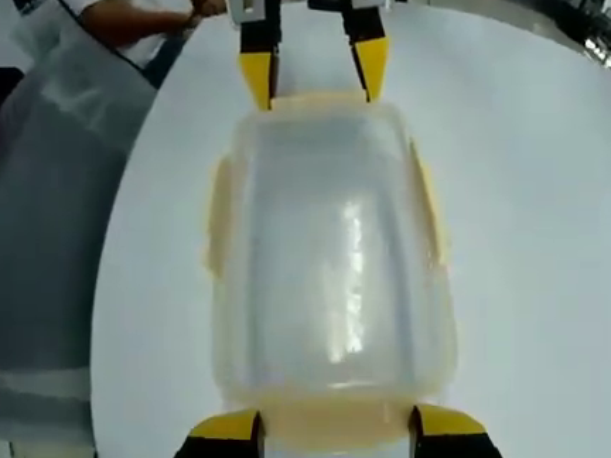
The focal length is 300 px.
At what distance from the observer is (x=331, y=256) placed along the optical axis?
0.194 m

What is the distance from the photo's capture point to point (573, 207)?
0.735 feet

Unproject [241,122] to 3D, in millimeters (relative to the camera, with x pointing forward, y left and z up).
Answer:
(299, 69, 113)

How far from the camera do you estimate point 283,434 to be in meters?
0.101

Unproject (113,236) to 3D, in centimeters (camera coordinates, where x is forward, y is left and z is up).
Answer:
(25.2, 18.9, -0.1)

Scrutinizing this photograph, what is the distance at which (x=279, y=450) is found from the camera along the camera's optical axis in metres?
0.161

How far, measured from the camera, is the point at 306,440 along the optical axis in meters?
0.101

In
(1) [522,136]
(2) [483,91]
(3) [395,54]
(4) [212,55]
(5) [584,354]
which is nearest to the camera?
(5) [584,354]

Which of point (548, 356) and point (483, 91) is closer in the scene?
point (548, 356)

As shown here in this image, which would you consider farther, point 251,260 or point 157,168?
point 157,168

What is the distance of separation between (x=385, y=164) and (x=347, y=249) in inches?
3.02

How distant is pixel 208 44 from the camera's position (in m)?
0.407

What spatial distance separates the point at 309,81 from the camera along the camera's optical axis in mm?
323

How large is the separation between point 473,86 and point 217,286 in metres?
0.373

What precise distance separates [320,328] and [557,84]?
55.5 cm

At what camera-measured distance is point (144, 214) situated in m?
0.259

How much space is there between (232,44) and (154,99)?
0.481ft

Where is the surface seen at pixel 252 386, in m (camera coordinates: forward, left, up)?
(0.168, 0.035, -0.097)

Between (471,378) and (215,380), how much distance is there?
0.183 m

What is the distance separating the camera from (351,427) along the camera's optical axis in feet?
0.331

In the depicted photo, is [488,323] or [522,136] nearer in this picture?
[488,323]

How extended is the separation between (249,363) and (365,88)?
0.637 ft

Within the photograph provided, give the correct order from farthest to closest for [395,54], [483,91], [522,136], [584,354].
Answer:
[395,54] → [483,91] → [522,136] → [584,354]
